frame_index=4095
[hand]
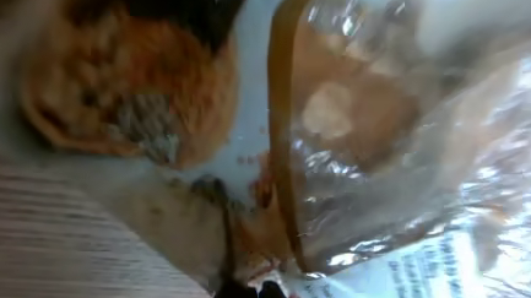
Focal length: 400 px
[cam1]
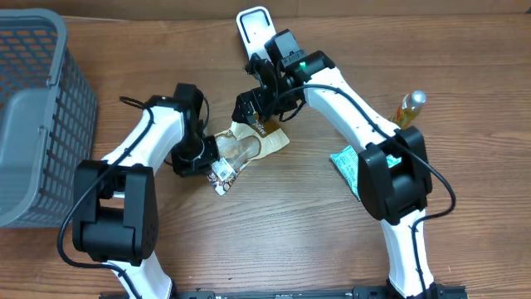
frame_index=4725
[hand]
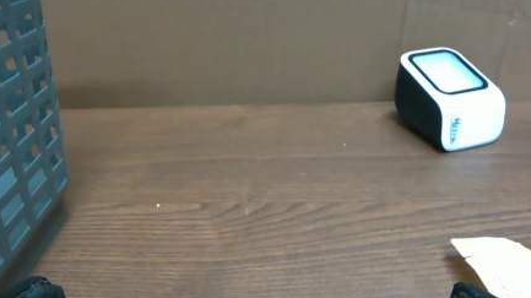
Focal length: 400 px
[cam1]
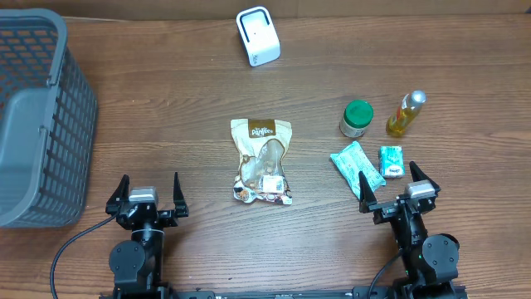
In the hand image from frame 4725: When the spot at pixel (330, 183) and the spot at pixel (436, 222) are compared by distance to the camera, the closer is the spot at pixel (436, 222).
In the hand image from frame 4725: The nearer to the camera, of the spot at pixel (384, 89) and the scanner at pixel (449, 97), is the scanner at pixel (449, 97).
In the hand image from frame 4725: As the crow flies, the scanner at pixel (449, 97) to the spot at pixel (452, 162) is 74 millimeters.
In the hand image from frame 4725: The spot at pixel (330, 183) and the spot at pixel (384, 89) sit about 250 millimeters from each other.
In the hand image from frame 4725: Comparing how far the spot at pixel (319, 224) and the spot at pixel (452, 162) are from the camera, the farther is the spot at pixel (452, 162).
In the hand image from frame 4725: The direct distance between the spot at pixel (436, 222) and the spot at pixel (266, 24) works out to 358 millimeters.
